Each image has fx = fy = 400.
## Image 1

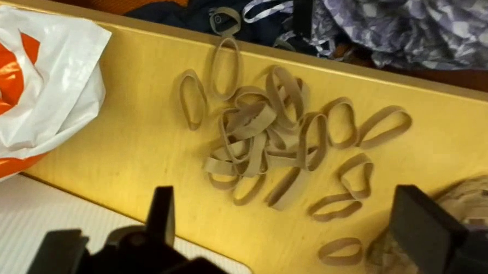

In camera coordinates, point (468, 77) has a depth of 47 cm.
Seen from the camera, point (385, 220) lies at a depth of 44 cm.
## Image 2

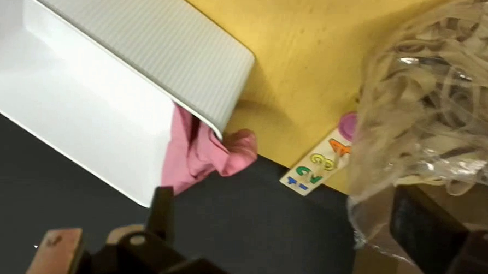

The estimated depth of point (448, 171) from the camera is 28 cm.
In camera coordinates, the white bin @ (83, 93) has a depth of 70 cm.
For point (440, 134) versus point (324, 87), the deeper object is point (324, 87).
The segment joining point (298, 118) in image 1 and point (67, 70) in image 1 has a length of 20 cm.
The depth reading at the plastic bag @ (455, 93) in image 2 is 34 cm.
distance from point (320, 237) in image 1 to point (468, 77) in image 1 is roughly 24 cm
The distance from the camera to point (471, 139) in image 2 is 29 cm.
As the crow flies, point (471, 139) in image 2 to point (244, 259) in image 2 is 42 cm.
